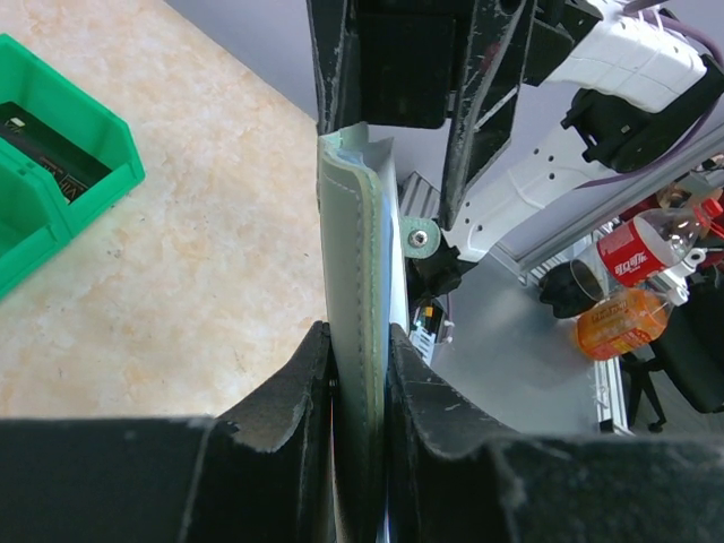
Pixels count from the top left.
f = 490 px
Which one is more in the foreground, point x=69, y=229 or point x=502, y=350? Reply in plain English. The nearer to the camera, of point x=69, y=229 and point x=502, y=350, is point x=69, y=229.
Which one is more in the foreground, point x=673, y=353 or point x=241, y=175? Reply in plain English. The nearer to the camera, of point x=673, y=353 and point x=241, y=175, is point x=241, y=175.
Which one is more in the foreground, point x=370, y=258 or point x=605, y=158? Reply in plain English. The nearer to the camera, of point x=370, y=258 and point x=605, y=158, is point x=370, y=258.
distance from camera to point x=148, y=32? Reply in plain English. Point x=148, y=32 has a depth from the camera of 72.5 cm.
